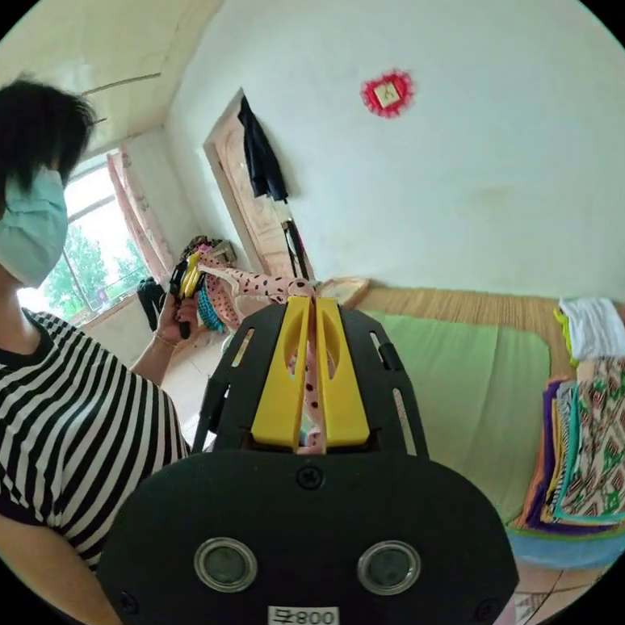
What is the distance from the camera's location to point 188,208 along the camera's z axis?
2670 mm

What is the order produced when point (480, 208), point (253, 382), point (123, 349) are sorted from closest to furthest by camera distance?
1. point (253, 382)
2. point (480, 208)
3. point (123, 349)

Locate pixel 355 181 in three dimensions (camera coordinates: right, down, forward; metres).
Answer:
(0.247, -0.729, 1.126)

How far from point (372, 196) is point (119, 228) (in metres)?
3.330

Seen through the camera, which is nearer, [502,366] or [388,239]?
[502,366]

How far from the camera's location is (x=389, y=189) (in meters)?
1.027

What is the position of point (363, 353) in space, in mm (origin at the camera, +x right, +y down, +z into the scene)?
(20, 16, 85)

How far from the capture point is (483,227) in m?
0.812

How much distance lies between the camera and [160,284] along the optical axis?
2.559 metres

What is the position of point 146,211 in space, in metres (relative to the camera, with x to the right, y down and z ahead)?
(-2.180, -1.303, 2.304)

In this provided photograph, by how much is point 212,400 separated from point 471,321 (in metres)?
1.013

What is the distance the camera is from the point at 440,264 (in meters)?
1.061

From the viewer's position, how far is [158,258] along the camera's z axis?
2.615 meters

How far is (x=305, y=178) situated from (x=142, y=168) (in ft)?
8.489

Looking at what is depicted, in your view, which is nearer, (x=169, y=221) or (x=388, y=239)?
(x=388, y=239)

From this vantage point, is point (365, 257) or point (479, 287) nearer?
point (479, 287)

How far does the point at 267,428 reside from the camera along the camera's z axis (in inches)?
2.43

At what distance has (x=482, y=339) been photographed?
27.99 inches

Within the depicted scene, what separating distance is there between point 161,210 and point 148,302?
1.252 meters

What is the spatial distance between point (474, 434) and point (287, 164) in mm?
1719

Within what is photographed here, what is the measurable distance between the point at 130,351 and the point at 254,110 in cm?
312.6

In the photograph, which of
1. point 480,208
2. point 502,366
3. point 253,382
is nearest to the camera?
point 253,382

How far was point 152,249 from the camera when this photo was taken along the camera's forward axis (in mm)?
2540
